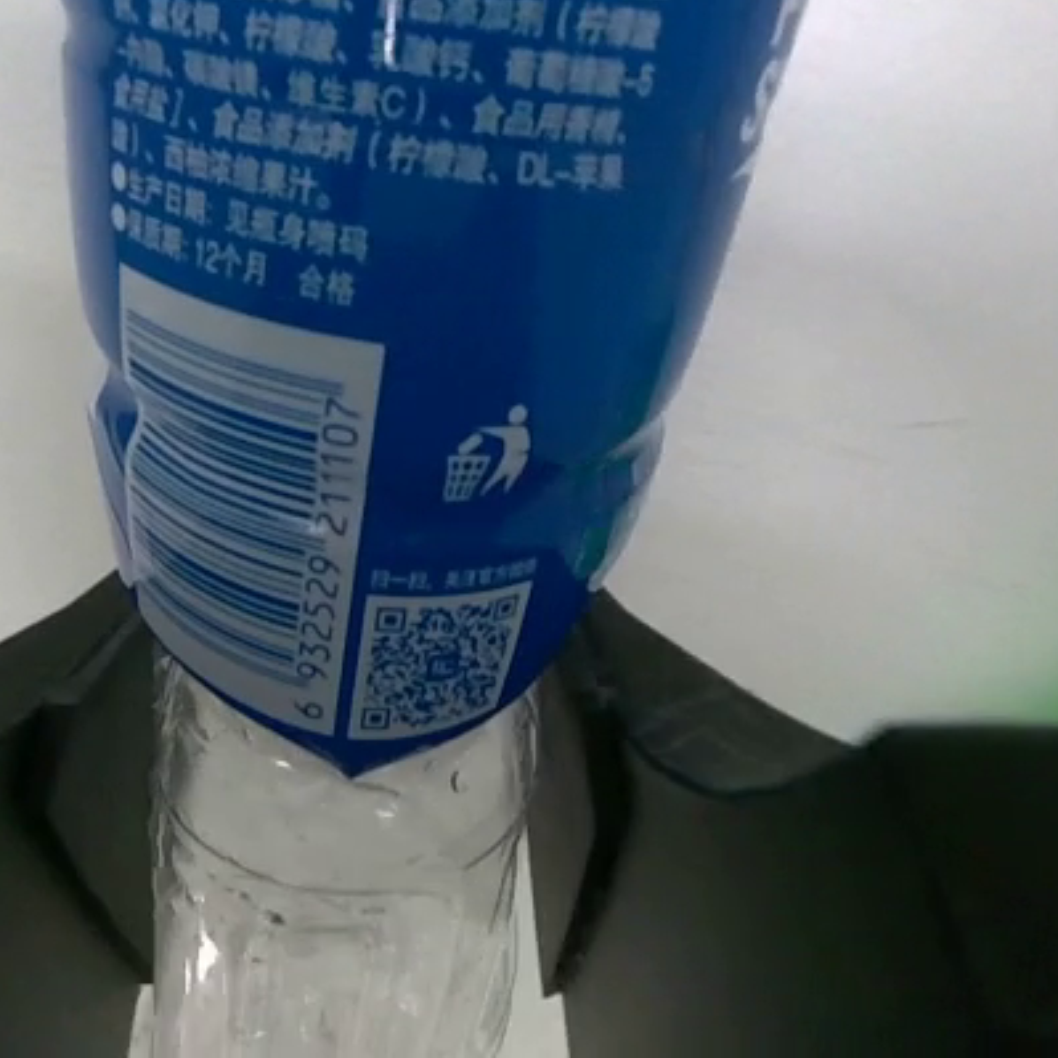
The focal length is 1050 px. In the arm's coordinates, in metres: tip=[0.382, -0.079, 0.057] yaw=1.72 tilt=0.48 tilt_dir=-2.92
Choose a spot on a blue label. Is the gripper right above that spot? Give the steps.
Blue label: at (383, 481)
Spot straight below the gripper: (378, 429)
Gap right in the picture ≈ 0.008 m
Gap up in the picture ≈ 0.041 m (measured in the arm's xy plane; from this camera angle, the point appears below the landing spot)
Picture right, in the arm's axes = (cos(yaw), sin(yaw)) = (cos(1.72), sin(1.72)) = (-0.149, 0.989)
Picture up, in the arm's axes = (-sin(yaw), cos(yaw)) = (-0.989, -0.149)
Move = gap right · picture right + gap up · picture up = 0.008 · (-0.149, 0.989) + 0.041 · (-0.989, -0.149) = (-0.042, 0.002) m
New position = tip + move = (0.382, -0.079) + (-0.042, 0.002) = (0.340, -0.077) m
Distance to move = √((-0.042)² + 0.002²) = 0.042 m
Lined up (within 0.02 m)? 0.042 ≥ 0.02, so no
